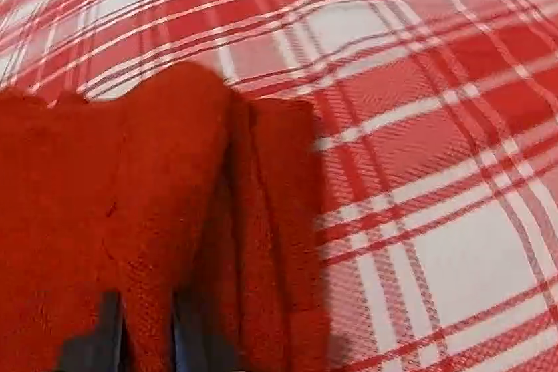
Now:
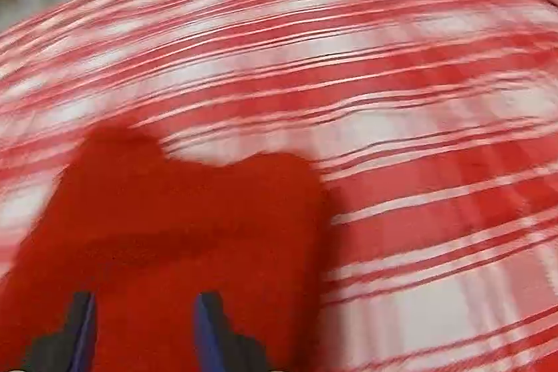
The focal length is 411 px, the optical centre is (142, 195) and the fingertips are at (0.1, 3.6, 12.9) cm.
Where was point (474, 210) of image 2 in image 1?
[495, 112]
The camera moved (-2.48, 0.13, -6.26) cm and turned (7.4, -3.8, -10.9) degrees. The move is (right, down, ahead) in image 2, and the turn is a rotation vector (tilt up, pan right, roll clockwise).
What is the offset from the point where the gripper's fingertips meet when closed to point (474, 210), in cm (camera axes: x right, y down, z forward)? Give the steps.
Match in image 1: (495, 112)
Lens distortion: too large to triangulate
Estimated depth ≈ 19.4 cm
Right of the camera ≈ 20.8 cm
Down from the camera ≈ 0.9 cm
Offset = (right, down, depth) - fingertips = (20.8, 0.9, 19.4) - (0.1, 3.6, 12.9) = (20.7, -2.7, 6.5) cm
Between the fingers? no
